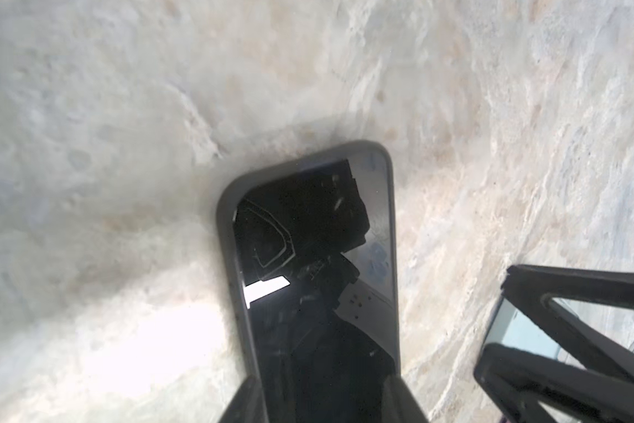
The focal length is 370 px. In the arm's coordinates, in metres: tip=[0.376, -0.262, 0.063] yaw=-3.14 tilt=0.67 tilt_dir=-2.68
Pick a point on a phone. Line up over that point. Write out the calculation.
Phone: pixel (304, 215)
Going straight down, the gripper lands at: (242, 315)
Error right in the image ≈ 0.025 m
Error up in the image ≈ 0.030 m
Image right, in the arm's axes = (cos(yaw), sin(yaw)) = (cos(-3.14), sin(-3.14)) = (-1.000, -0.002)
Image up, in the arm's axes = (-sin(yaw), cos(yaw)) = (0.002, -1.000)
Move = error right × image right + error up × image up = 0.025 × (-1.000, -0.002) + 0.030 × (0.002, -1.000) = (-0.025, -0.030) m
New position = tip + move = (0.376, -0.262) + (-0.025, -0.030) = (0.351, -0.292) m
Distance to move = √((-0.025)² + (-0.030)²) = 0.039 m
Already lined up (within 0.02 m)? 0.039 ≥ 0.02, so no
